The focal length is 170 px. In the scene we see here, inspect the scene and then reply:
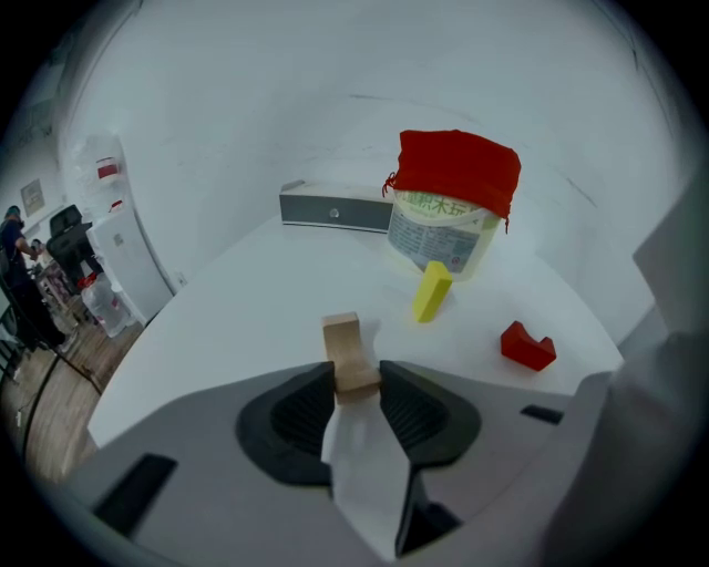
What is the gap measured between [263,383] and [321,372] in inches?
1.30

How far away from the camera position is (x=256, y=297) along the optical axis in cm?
17.4

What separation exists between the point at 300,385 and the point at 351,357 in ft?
0.16

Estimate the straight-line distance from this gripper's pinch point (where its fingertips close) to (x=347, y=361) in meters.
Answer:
0.01

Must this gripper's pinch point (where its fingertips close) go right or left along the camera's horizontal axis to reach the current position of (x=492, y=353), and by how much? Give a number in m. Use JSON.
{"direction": "right", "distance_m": 0.135}

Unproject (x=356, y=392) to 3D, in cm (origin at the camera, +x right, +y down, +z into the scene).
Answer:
(0.0, 7.2, 9.9)

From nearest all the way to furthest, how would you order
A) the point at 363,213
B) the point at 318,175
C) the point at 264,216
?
the point at 363,213 → the point at 318,175 → the point at 264,216

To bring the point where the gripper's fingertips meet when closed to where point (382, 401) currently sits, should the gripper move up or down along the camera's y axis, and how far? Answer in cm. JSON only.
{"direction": "down", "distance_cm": 2.3}

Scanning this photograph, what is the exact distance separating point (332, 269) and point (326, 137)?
0.37 meters

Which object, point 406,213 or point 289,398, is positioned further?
point 406,213

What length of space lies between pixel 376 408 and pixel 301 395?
0.07 meters

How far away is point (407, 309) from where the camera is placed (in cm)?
18.3

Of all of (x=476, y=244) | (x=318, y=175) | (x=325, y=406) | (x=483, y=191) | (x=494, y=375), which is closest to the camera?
(x=325, y=406)

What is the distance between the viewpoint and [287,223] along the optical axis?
0.34m

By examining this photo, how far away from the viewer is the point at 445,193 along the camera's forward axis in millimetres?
164

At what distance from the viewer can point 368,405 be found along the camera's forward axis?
104 millimetres

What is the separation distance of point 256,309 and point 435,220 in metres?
0.23

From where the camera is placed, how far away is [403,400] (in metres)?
0.07

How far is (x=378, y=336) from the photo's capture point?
0.15m

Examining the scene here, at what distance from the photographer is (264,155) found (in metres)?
0.37

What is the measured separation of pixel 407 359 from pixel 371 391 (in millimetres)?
49

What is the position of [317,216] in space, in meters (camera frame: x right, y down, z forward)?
(-0.081, -0.140, 0.331)

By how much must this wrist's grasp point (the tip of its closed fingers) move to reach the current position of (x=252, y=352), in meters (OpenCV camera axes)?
(-0.097, 0.006, 0.014)

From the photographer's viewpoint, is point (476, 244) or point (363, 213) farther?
point (363, 213)

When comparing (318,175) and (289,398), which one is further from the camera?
(318,175)

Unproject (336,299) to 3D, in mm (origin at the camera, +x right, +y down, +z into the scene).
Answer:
(-22, 18, 185)

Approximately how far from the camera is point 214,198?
1.480 feet
